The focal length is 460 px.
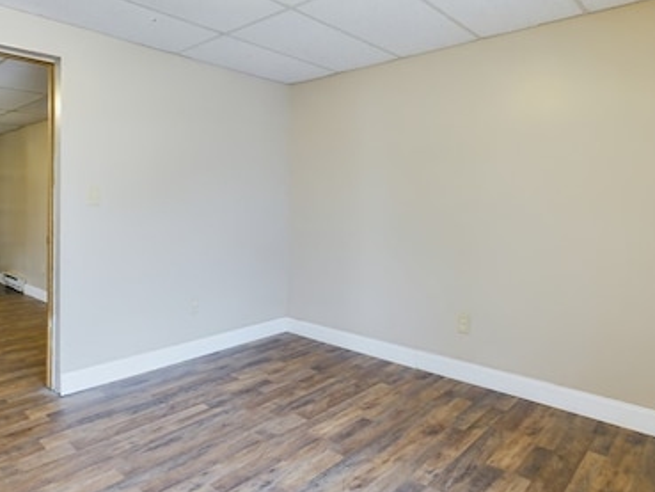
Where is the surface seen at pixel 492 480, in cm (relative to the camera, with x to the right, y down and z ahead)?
(76, 108, 226)

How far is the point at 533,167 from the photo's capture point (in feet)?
9.93

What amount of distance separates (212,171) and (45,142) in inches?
127

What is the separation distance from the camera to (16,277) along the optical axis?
21.2ft

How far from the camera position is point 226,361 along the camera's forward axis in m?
3.74

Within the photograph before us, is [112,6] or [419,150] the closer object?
[112,6]

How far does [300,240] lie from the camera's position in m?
4.45

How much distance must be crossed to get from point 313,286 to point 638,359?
99.5 inches

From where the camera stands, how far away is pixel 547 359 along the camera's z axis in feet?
10.0

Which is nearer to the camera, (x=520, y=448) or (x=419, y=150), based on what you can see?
(x=520, y=448)

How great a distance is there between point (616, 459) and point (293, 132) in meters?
3.45

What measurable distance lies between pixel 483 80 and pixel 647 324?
1.81m

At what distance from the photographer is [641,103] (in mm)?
2614

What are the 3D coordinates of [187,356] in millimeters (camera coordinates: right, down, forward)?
(-1138, 871, 3746)

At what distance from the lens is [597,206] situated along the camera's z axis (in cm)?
281

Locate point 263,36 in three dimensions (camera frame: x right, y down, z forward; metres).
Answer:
(-0.45, -1.47, 3.09)

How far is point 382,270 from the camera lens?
151 inches

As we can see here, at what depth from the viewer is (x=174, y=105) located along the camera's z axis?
11.6ft

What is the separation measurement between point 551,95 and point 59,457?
3.48 metres

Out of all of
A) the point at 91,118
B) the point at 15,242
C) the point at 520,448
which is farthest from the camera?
the point at 15,242

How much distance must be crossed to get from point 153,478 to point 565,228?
2697 mm

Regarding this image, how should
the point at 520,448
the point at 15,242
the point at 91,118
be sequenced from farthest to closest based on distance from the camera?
the point at 15,242
the point at 91,118
the point at 520,448

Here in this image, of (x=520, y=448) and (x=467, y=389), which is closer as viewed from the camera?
(x=520, y=448)
